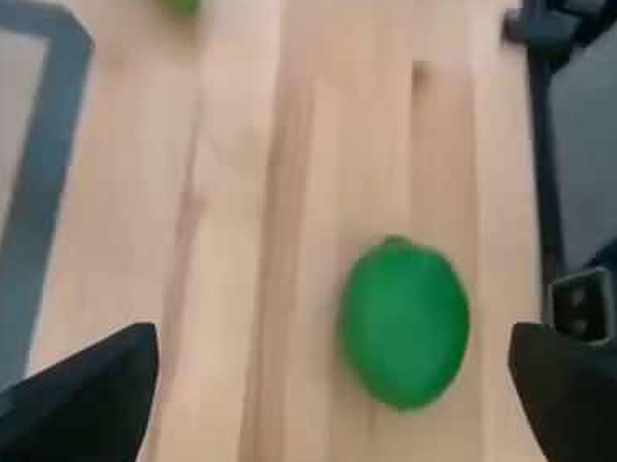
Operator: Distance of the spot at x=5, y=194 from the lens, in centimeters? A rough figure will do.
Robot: Approximately 27 cm.
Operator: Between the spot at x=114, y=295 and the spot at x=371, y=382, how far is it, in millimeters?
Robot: Approximately 138 mm.
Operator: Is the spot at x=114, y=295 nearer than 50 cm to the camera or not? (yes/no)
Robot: Yes.
